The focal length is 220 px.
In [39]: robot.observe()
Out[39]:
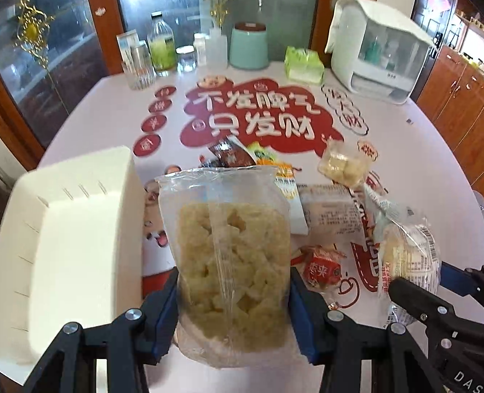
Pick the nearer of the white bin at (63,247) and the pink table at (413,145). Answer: Closer: the white bin
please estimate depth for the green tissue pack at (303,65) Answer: Somewhere near 49.2 cm.
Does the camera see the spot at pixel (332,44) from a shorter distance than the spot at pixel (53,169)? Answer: no
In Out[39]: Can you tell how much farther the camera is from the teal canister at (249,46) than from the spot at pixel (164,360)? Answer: The teal canister at (249,46) is farther by 30.0 cm.
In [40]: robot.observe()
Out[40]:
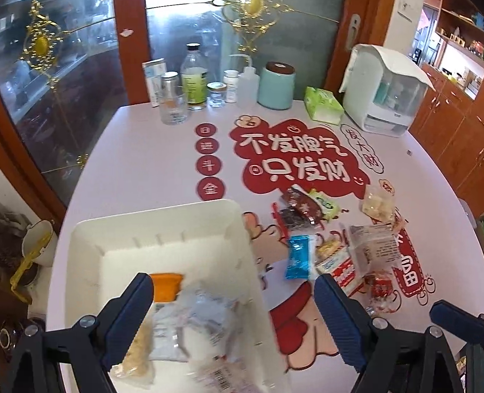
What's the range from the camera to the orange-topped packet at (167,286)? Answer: The depth is 26.9 cm.
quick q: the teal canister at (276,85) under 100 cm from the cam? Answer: yes
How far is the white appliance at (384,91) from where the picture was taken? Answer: 51.5 cm or so.
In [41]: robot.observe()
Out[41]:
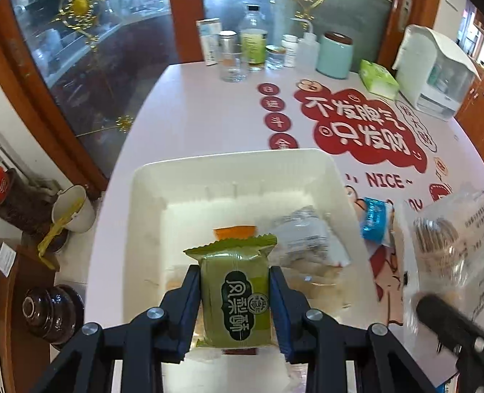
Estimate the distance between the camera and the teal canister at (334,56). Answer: Close to 49.2 cm.
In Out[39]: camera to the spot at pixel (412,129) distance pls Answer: It's roughly 46.6 cm from the lens.
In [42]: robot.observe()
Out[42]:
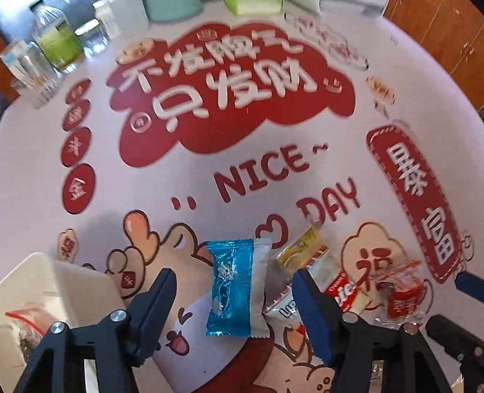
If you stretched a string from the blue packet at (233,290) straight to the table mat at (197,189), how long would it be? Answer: roughly 9.5 cm
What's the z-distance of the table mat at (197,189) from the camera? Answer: Maybe 19.8 cm.
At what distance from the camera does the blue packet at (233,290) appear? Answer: 14.7 cm.
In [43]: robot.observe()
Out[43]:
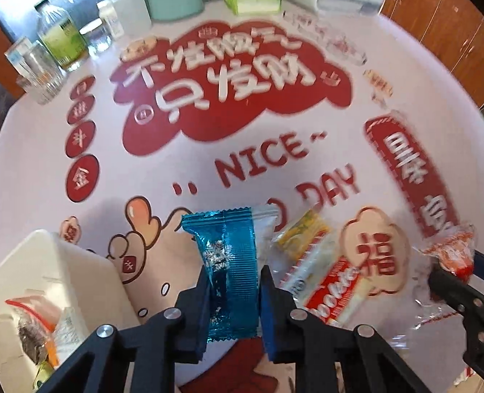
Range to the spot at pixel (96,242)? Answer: It's about 17.9 cm away.
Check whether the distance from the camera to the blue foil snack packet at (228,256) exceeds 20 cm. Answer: no
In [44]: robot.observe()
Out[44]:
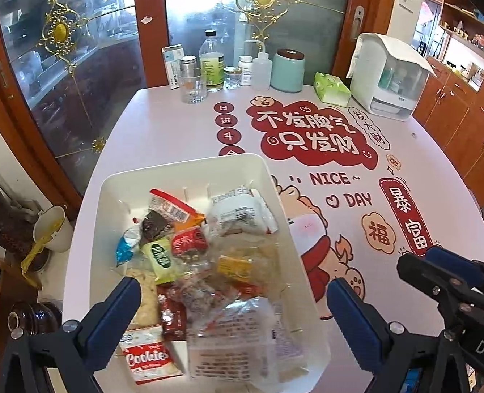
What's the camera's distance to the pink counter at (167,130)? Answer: It's roughly 48.6 cm from the lens.
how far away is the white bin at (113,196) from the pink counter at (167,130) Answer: About 24.7 cm apart.
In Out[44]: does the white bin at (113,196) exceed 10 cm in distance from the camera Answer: yes
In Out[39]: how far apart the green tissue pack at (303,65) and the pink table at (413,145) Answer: Just about 34.4 cm.
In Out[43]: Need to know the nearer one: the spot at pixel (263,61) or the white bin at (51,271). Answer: It looks like the white bin at (51,271) is nearer.
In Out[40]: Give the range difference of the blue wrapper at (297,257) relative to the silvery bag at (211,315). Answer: 9.8 cm.
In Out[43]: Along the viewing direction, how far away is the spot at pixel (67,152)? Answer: 22.0 cm from the camera.
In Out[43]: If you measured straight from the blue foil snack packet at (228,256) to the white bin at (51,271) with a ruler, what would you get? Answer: 17.0 cm or so.
